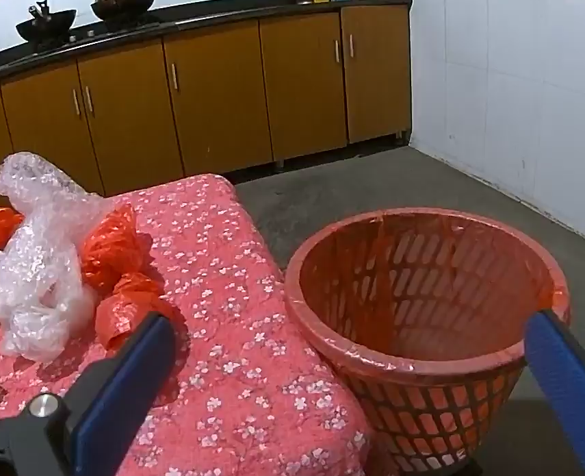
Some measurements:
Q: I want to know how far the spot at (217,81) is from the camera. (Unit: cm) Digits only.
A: 168.4
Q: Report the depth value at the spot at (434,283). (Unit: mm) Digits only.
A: 535
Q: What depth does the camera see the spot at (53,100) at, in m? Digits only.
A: 1.487
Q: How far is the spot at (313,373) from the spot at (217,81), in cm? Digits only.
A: 160.8
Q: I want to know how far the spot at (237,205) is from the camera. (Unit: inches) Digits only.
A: 23.2
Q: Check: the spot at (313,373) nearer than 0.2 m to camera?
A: No.
